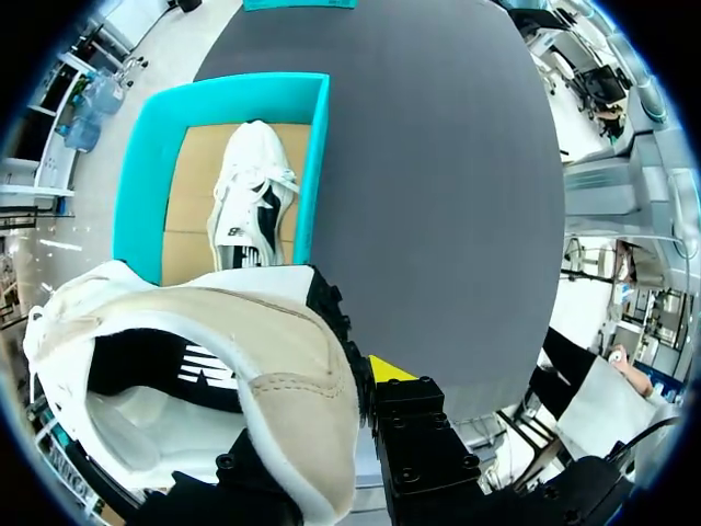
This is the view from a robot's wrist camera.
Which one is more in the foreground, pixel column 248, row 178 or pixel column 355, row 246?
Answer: pixel column 248, row 178
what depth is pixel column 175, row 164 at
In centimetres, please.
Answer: 31.4
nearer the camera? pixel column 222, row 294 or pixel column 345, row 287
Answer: pixel column 222, row 294
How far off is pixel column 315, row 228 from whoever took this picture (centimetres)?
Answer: 36.7
